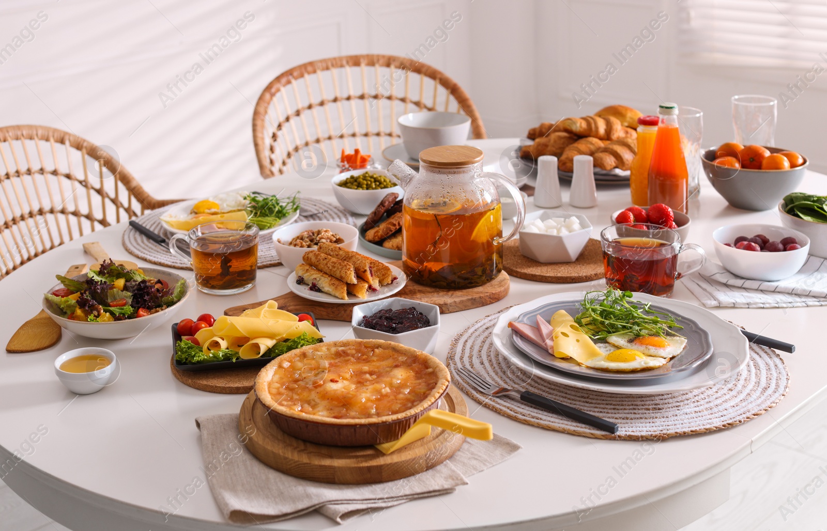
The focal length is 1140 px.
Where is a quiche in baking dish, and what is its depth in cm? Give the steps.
Position in the image: (351, 382)
Edge pixels: (256, 385), (449, 379)
Span in pixels = √((449 - 256)² + (385 - 379)²) = 193 px
Actual span ≈ 20.8 cm
Distance = focal length × actual span / span in pixels = 1140 × 20.8 / 193 = 122.9 cm
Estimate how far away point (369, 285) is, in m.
1.527
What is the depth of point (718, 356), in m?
1.301
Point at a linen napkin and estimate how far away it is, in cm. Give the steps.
Position in the image: (332, 500)
Edge pixels: (208, 481), (518, 448)
Span in pixels = √((518 - 208)² + (481 - 448)²) = 312 px
Actual span ≈ 31.3 cm
Distance = focal length × actual span / span in pixels = 1140 × 31.3 / 312 = 114.4 cm
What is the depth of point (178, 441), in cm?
122.7
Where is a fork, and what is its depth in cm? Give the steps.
Position in the image: (537, 402)
Edge pixels: (457, 371), (618, 428)
Span in pixels = √((618 - 457)² + (428 - 371)²) = 171 px
Actual span ≈ 19.0 cm
Distance = focal length × actual span / span in pixels = 1140 × 19.0 / 171 = 126.7 cm
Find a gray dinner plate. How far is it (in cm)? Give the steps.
Position in the image: (639, 378)
Edge pixels: (511, 338), (708, 358)
Span in pixels = √((708 - 511)² + (358 - 338)²) = 198 px
Actual span ≈ 22.5 cm
Distance = focal length × actual span / span in pixels = 1140 × 22.5 / 198 = 129.5 cm
